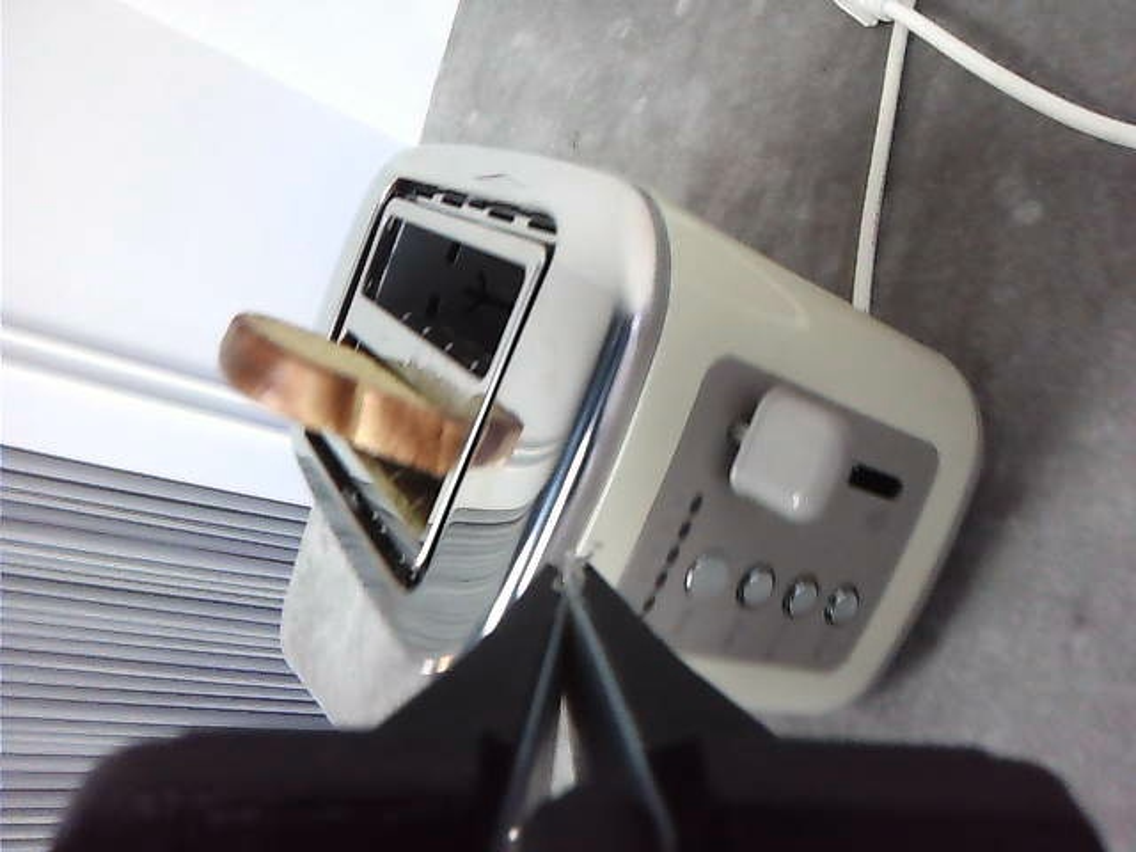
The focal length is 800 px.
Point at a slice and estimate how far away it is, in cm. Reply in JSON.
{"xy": [370, 402], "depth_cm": 24.3}
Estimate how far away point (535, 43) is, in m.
0.730
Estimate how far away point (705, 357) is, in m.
0.202
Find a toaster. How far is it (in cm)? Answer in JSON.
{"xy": [746, 446], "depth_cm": 20.7}
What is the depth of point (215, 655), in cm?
109.9
